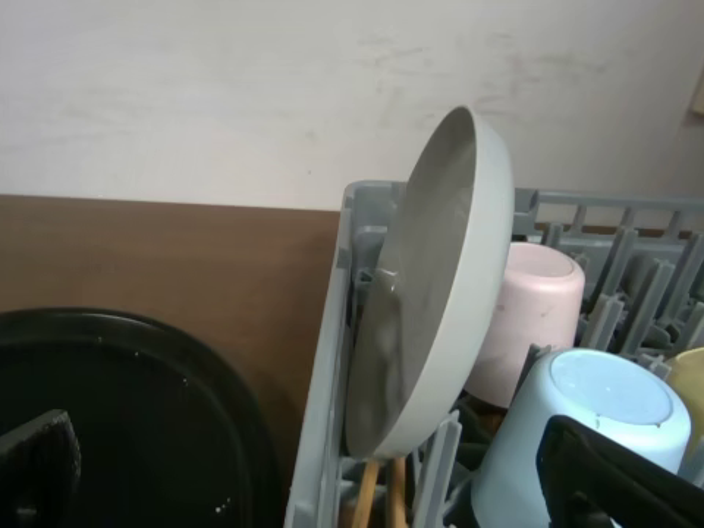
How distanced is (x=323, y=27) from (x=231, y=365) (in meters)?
0.392

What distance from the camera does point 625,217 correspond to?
436 millimetres

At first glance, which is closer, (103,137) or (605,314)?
(605,314)

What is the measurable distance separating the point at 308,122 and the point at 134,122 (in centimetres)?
22.5

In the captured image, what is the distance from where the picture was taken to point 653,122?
0.571 meters

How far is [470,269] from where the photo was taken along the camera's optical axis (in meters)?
0.169

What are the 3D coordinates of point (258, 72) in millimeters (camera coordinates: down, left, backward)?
(-225, 110, -549)

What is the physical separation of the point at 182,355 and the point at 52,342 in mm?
117

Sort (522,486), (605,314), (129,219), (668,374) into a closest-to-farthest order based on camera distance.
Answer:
(522,486)
(668,374)
(605,314)
(129,219)

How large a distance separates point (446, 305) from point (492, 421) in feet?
0.543

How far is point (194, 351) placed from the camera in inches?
13.33

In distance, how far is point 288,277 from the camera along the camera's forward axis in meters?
0.478

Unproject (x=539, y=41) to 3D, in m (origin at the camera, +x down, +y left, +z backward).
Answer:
(-0.239, -0.199, -0.532)

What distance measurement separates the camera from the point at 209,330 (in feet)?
1.299

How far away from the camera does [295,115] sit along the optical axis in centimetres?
57.3

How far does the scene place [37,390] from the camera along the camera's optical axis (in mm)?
316

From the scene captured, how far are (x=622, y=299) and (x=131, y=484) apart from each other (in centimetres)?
41.7

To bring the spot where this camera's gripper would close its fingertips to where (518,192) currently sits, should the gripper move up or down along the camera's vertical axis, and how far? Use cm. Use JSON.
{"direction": "up", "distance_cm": 9.7}

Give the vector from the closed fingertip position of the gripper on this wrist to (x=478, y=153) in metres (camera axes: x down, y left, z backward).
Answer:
(-0.077, -0.059, -0.094)

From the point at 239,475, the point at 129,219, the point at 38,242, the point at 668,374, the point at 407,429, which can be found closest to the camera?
the point at 407,429

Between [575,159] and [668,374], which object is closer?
[668,374]

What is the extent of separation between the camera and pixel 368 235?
0.419 metres

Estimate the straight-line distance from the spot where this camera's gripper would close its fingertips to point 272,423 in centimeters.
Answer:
23.4

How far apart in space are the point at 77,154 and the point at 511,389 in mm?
599

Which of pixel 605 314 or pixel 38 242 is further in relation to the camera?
pixel 38 242

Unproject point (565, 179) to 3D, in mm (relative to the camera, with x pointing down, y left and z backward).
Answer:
(-102, -256, -605)

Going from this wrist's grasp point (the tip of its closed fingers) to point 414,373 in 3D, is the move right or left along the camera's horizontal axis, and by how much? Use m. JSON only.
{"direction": "right", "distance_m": 0.033}
